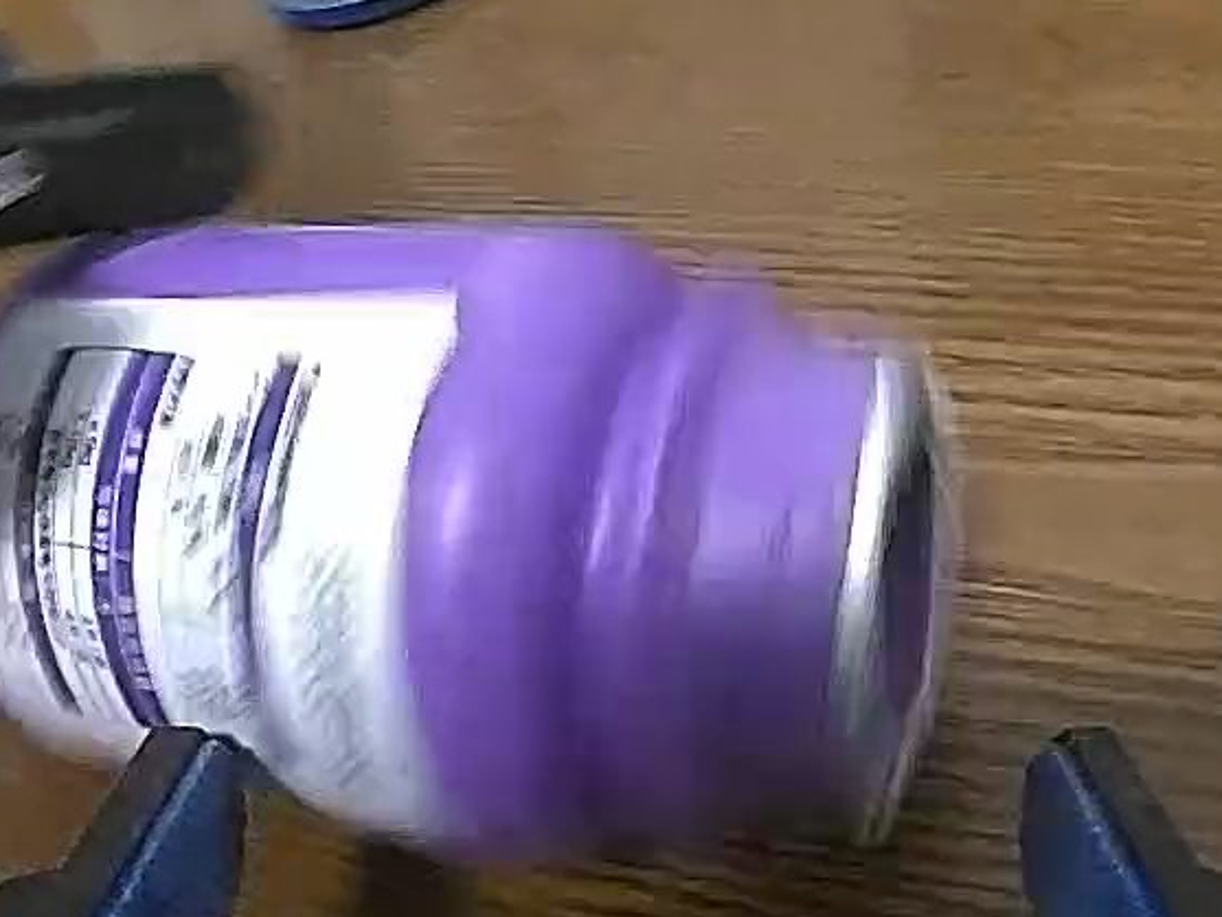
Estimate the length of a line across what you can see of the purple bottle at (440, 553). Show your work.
True size ~ 5.4 cm
Endpoints: (440, 227), (440, 852)
Size in pixels = 852 - 227 = 625 px
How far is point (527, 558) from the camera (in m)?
0.099
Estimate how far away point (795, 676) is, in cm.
10.0
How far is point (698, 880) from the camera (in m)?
0.139
